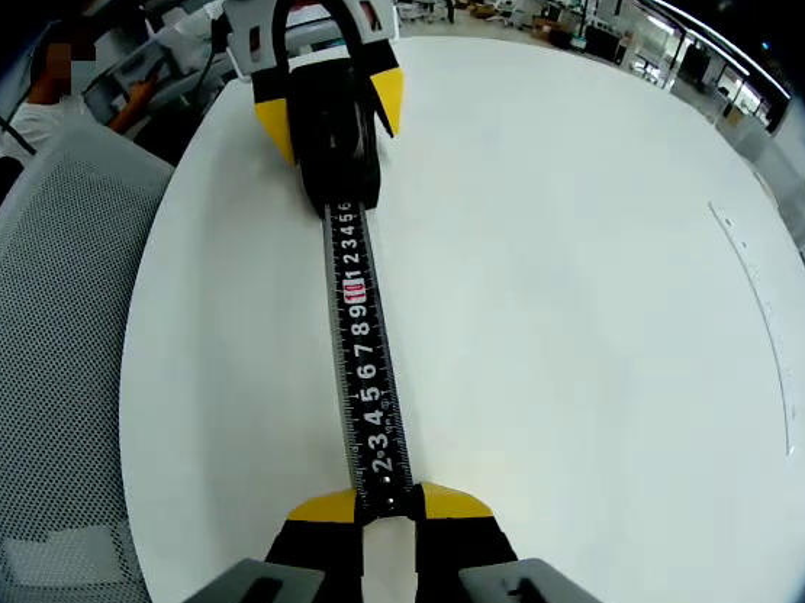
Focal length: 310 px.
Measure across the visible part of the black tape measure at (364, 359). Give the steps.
Actual size ≈ 2.3 cm
Opposite edges: (337, 364), (388, 356)
Size in pixels = √((388 - 337)² + (364 - 356)²) = 52 px
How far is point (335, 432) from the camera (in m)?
0.136
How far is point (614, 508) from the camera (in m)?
0.112
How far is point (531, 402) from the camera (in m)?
0.134
